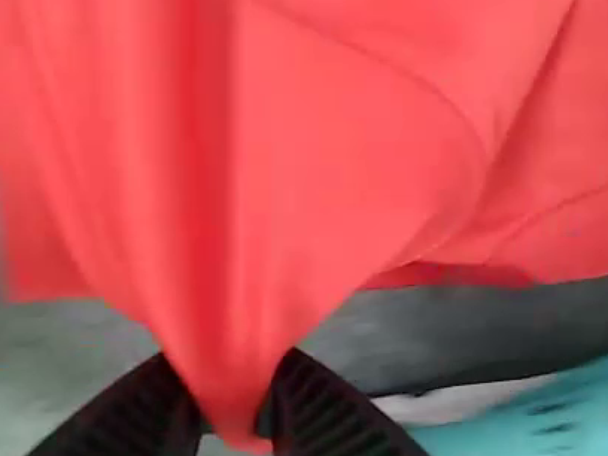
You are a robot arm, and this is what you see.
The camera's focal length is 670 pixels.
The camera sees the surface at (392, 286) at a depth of 0.228 metres.
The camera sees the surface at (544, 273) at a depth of 0.211 metres.
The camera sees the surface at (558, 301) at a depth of 0.237 metres.
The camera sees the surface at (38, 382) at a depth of 0.239 metres.
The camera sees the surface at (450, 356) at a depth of 0.244 metres.
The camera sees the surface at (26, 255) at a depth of 0.214 metres.
